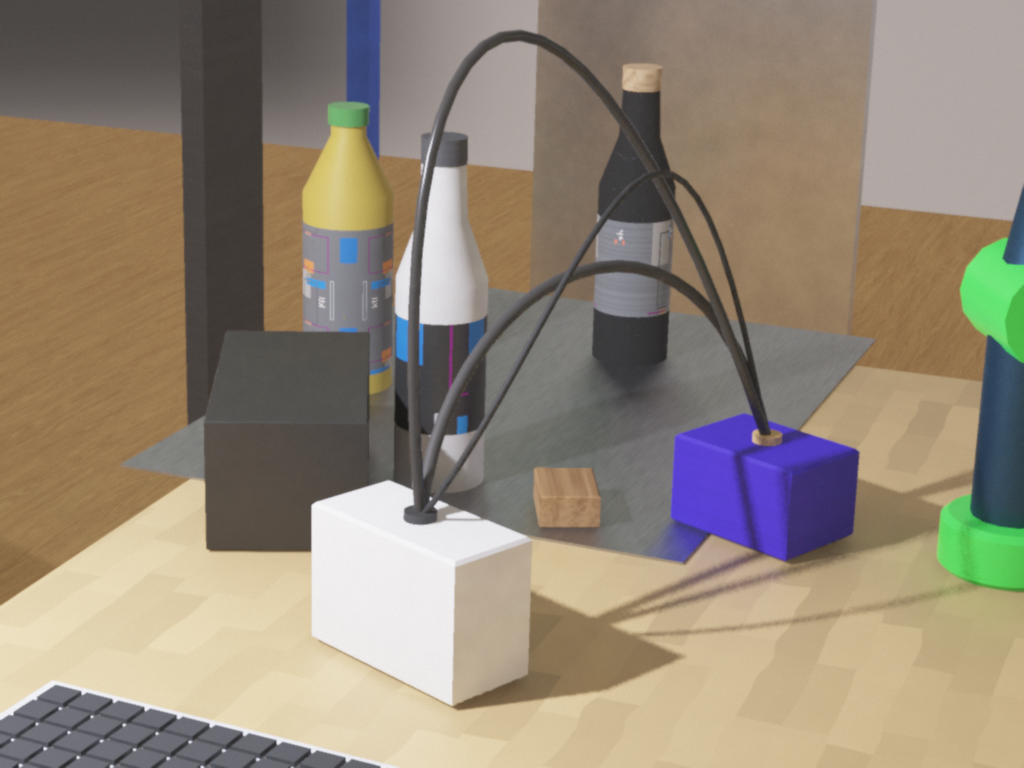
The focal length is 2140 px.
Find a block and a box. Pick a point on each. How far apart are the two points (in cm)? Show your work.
Block: pixel (566, 498), depth ≈ 134.6 cm
Box: pixel (283, 434), depth ≈ 128.2 cm
Difference across the image ≈ 17.6 cm
Depth difference = 134.6 - 128.2 = 6.4 cm
Distance = √(difference across the image² + depth difference²) = √(17.6² + 6.4²) = 18.7 cm
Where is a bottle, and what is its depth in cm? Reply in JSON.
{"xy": [444, 324], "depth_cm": 137.0}
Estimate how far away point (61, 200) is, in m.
5.752
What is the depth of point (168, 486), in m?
3.724
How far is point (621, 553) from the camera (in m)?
1.318
